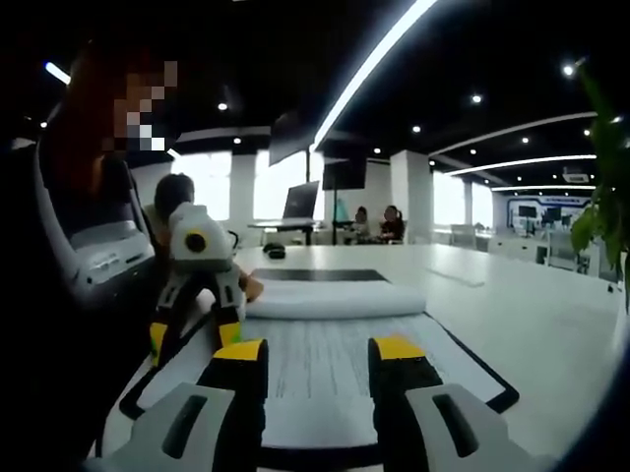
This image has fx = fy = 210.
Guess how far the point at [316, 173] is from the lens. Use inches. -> 191.1 in
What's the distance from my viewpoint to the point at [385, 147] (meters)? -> 4.550 m
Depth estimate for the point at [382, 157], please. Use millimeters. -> 5070 mm
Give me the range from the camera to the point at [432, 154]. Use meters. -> 4.367 m
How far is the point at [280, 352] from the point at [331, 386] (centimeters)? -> 7.4 cm
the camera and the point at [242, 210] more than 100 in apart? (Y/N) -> Y
